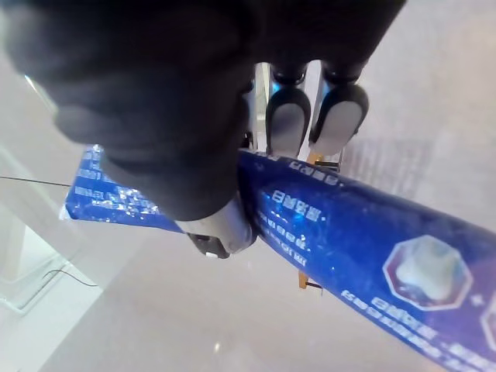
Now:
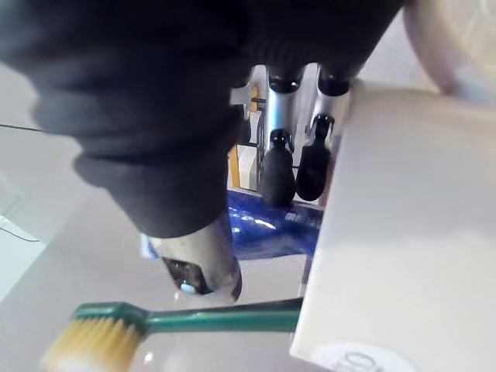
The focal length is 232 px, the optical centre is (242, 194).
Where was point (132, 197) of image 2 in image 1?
on the gripper
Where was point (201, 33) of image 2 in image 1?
on the gripper
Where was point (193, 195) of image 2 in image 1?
on the gripper
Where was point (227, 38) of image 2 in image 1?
on the gripper
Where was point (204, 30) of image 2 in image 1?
on the gripper
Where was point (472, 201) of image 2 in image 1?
out of view
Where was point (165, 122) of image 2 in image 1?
on the gripper
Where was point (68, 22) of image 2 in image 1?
on the gripper
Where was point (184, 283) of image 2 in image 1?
on the gripper
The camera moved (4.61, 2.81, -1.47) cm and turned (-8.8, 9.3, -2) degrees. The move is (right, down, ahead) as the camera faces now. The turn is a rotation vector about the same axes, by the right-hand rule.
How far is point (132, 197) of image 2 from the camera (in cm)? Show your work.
Match in image 1: it moves with the camera, so can't triangulate
Depth by eye ≈ 5.9 cm
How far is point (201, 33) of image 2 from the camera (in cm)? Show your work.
Match in image 1: it moves with the camera, so can't triangulate
Depth by eye ≈ 4.3 cm
